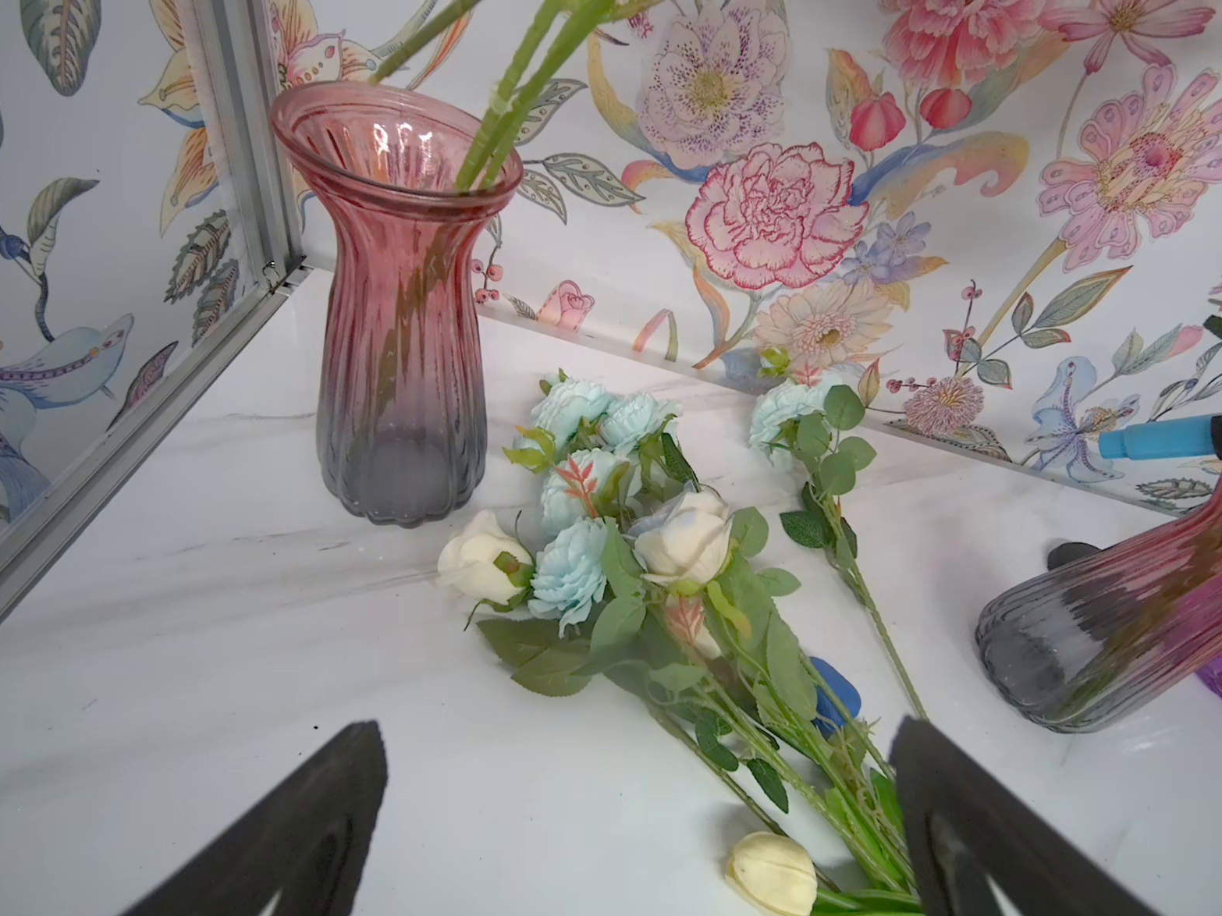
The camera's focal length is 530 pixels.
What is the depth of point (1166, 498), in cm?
68.9
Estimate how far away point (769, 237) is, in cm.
49.3
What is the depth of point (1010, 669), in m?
0.39
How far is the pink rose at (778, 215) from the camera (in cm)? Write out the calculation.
Actual size ≈ 13.0 cm
Edges: (748, 154), (811, 283)
Size in pixels = sqrt((811 - 748)^2 + (283 - 154)^2) = 144 px
Distance from the camera = focal length * actual size / size in pixels = 530 * 13.0 / 144 = 47.8 cm
